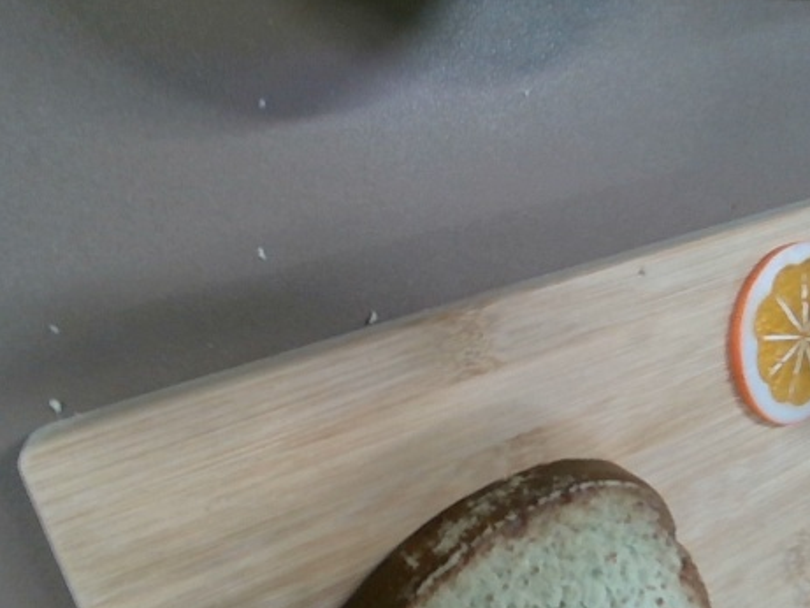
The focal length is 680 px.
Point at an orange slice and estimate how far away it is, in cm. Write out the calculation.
Location: (796, 308)
Edge pixels: (777, 423), (807, 243)
Size in pixels = sqrt((807 - 777)^2 + (423 - 243)^2) = 182 px
True size: about 5.8 cm
Distance = focal length * true size / size in pixels = 680 * 5.8 / 182 = 21.7 cm
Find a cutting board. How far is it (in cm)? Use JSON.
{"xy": [211, 505], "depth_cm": 14.6}
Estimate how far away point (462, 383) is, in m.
0.170
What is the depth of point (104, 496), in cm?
13.7
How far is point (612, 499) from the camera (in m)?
0.175
